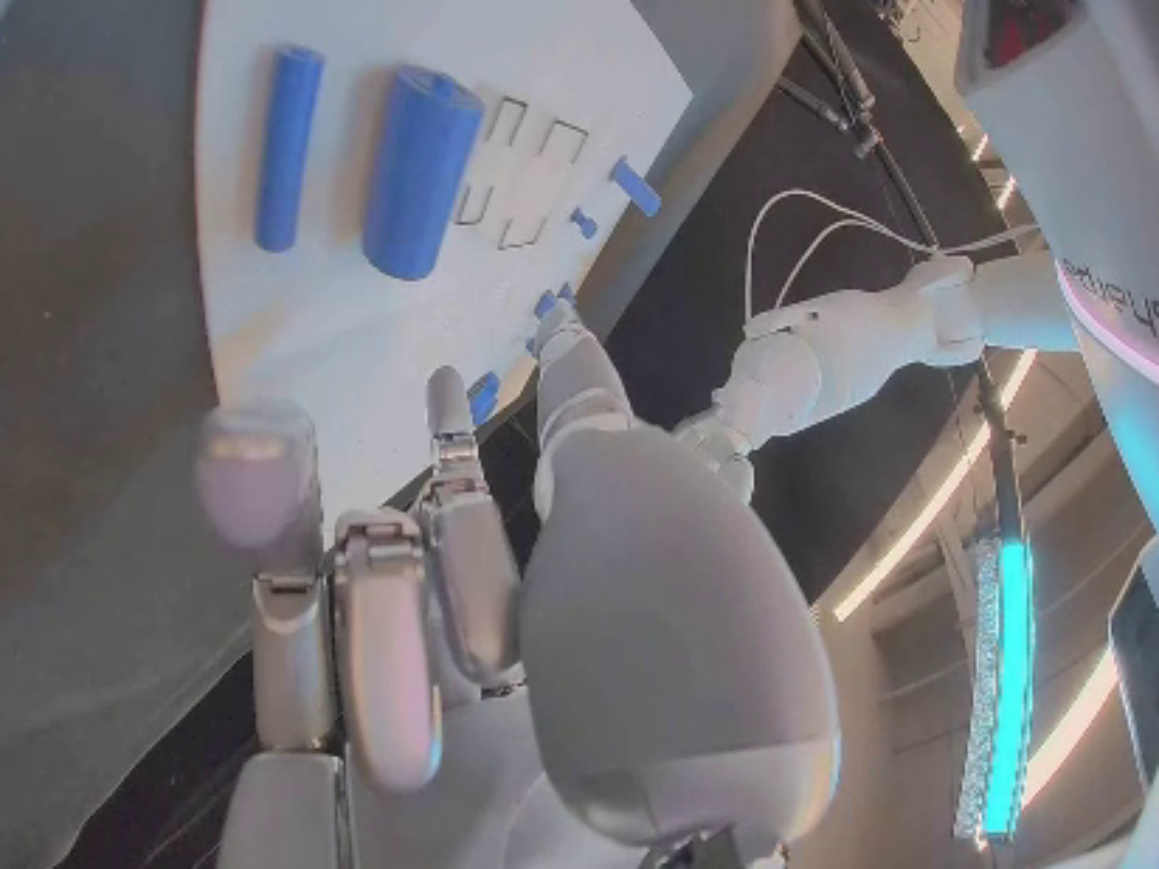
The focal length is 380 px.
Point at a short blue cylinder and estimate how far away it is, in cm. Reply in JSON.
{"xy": [428, 130], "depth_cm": 9.5}
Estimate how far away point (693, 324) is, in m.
0.791
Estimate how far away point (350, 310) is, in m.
0.161
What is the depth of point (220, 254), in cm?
8.8
